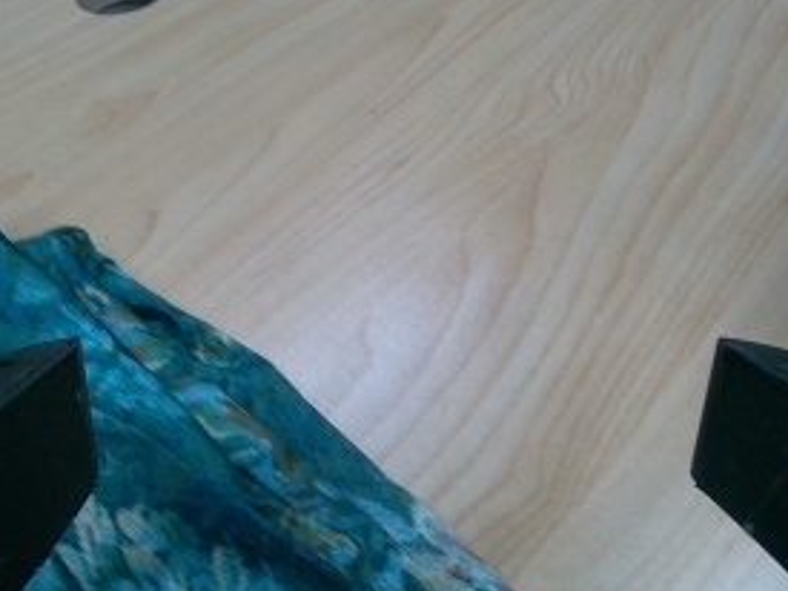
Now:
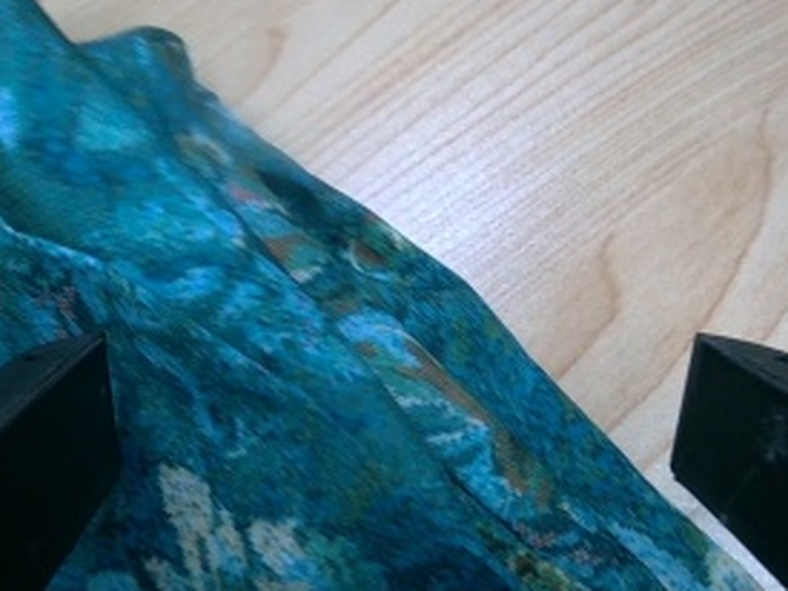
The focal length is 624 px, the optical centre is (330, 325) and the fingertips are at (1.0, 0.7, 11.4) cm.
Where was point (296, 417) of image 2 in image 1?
[135, 444]
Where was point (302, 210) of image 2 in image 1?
[167, 328]
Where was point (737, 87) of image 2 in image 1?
[448, 218]
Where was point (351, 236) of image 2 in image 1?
[198, 341]
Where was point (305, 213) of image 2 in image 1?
[169, 330]
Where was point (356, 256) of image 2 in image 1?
[203, 353]
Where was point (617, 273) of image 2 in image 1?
[370, 340]
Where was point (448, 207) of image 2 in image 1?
[260, 314]
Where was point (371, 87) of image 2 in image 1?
[214, 242]
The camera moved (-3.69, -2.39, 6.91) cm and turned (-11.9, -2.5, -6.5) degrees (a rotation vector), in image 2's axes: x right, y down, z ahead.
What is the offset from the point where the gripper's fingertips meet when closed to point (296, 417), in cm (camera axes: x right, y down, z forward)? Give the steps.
Same point in image 1: (135, 444)
Lens distortion: small
Without the rotation = (135, 444) rotated by (11.9, 2.5, 6.5) degrees = (162, 292)
Shift in x = 162 − 296 = -134 px
Pixels from centre = 162 − 330 = -168 px
Depth = (focal length × move right − pixels from centre × move ahead) ÷ shift = (624 × (-3.69) − (-168) × 6.91) ÷ (-134) = (-2302.56 − (-1160.88)) ÷ (-134) = -1141.68 ÷ (-134) = 8.5 cm
Right of the camera = (x − centre x) × depth ÷ focal length = (296 − 330) × 8.5 ÷ 624 = -0.5 cm
Down from the camera = (y − centre y) × depth ÷ focal length = (417 − 325) × 8.5 ÷ 624 = 1.3 cm
From the fingertips = (right, down, depth) − fingertips = (-0.5, 1.3, 8.5) − (1.0, 0.7, 11.4) = (-1.5, 0.6, -2.9) cm
Would the fingertips close on that exact spot? maybe
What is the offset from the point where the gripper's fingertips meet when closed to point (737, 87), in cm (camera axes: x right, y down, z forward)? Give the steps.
Same point in image 1: (448, 218)
Lens distortion: small
Without the rotation = (448, 218) rotated by (11.9, 2.5, 6.5) degrees = (504, 93)
Shift in x = 504 − 737 = -233 px
Pixels from centre = 504 − 330 = 174 px
Depth = (focal length × move right − pixels from centre × move ahead) ÷ shift = (624 × (-3.69) − 174 × 6.91) ÷ (-233) = (-2302.56 − 1202.34) ÷ (-233) = -3504.9 ÷ (-233) = 15.0 cm
Right of the camera = (x − centre x) × depth ÷ focal length = (737 − 330) × 15.0 ÷ 624 = 9.8 cm
Down from the camera = (y − centre y) × depth ÷ focal length = (87 − 325) × 15.0 ÷ 624 = -5.7 cm
From the fingertips = (right, down, depth) − fingertips = (9.8, -5.7, 15.0) − (1.0, 0.7, 11.4) = (8.8, -6.4, 3.6) cm
Would the fingertips close on that exact spot? no
